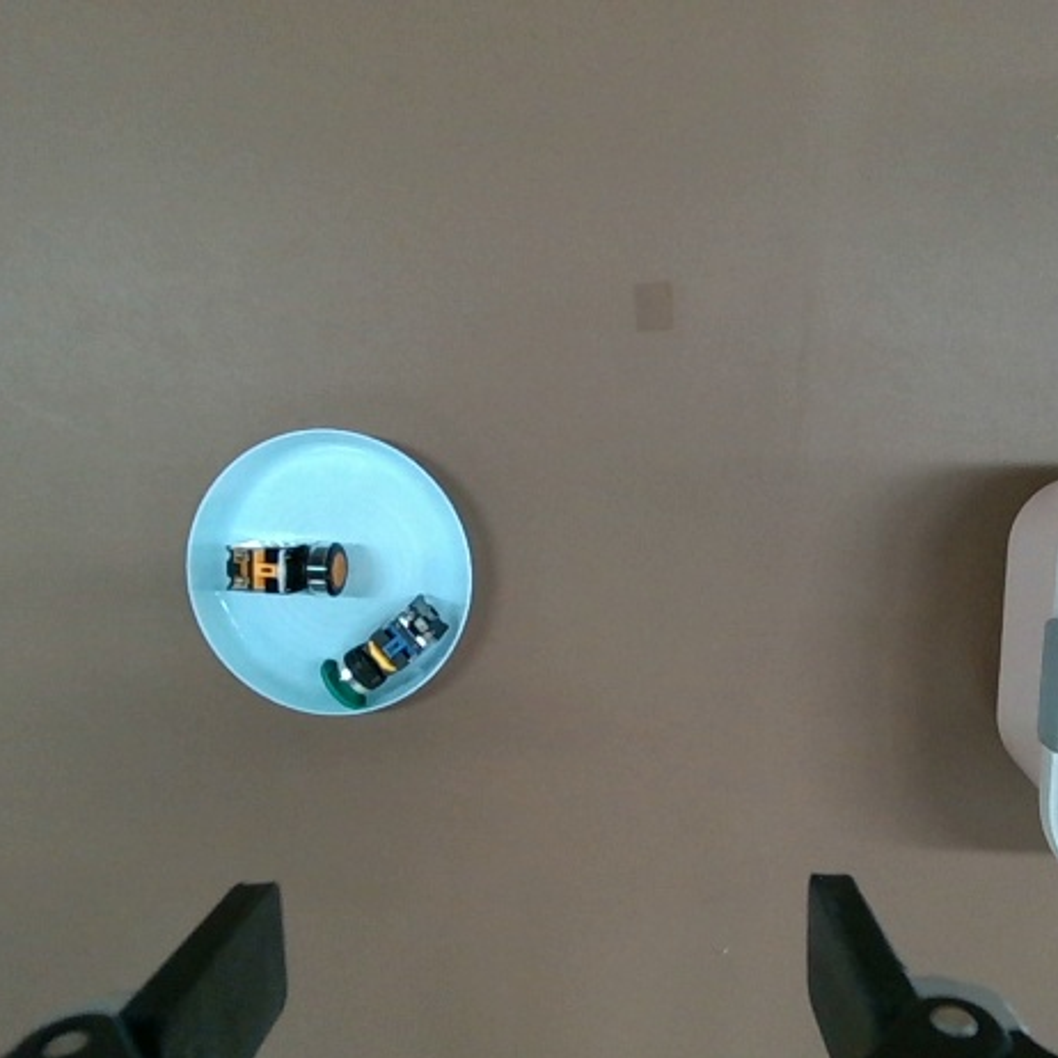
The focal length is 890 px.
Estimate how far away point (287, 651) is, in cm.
59.0
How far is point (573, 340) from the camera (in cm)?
55.9
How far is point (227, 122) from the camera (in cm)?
55.0
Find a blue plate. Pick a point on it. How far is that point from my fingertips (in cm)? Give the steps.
Where the fingertips would meet: at (551, 894), depth ≈ 16.4 cm
Blue plate: at (308, 486), depth ≈ 57.7 cm
Forward = object depth - fingertip depth = 57.7 - 16.4 = 41.3 cm
Right of the fingertips ≈ -18.4 cm
Down from the fingertips ≈ -10.9 cm
Distance = √(forward² + right² + down²) = √(41.3² + (-18.4)² + (-10.9)²) = 46.5 cm
